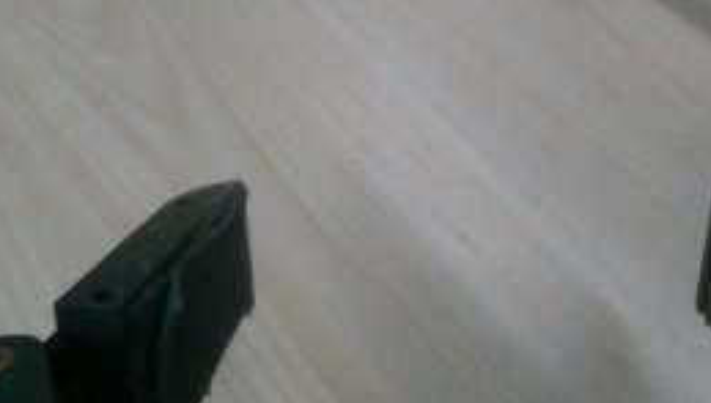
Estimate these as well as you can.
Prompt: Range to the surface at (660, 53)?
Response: 14.7 cm

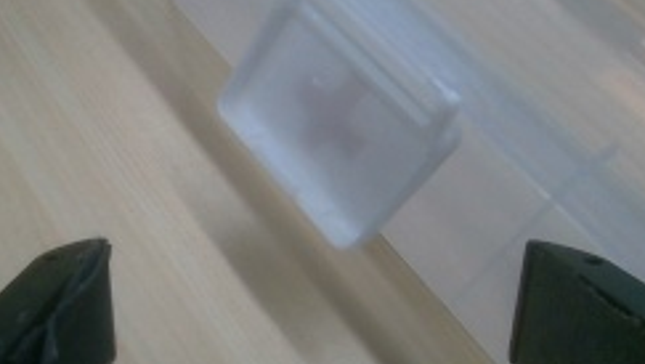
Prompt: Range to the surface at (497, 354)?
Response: 21.3 cm

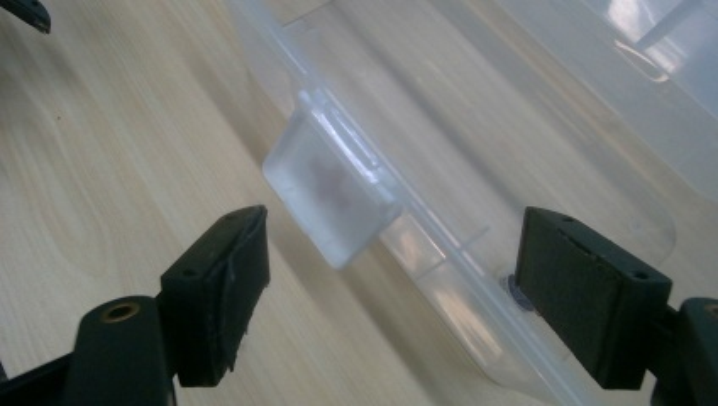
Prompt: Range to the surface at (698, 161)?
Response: 27.3 cm

